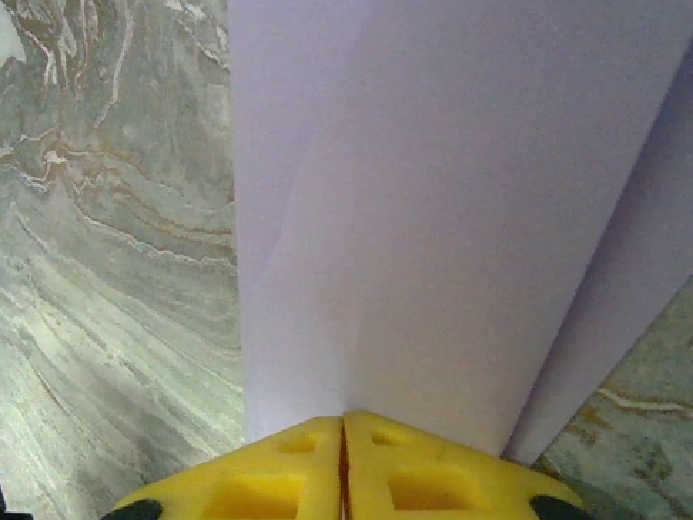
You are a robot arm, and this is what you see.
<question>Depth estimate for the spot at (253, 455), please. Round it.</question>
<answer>It's 3 inches away.</answer>
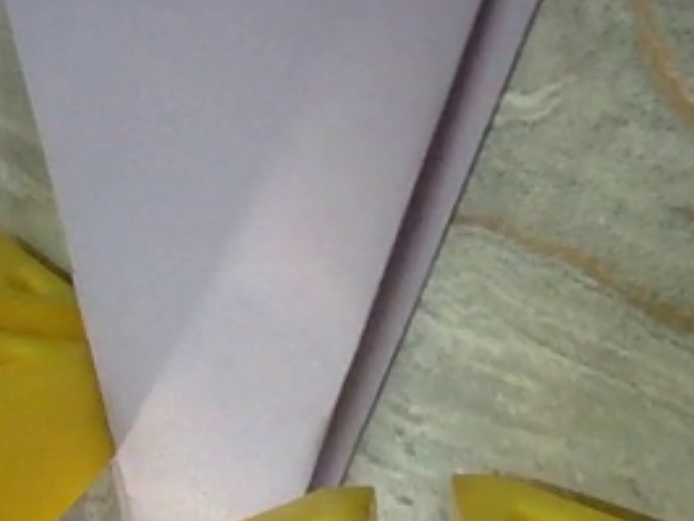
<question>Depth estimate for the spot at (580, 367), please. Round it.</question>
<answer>It's 3 inches away.</answer>
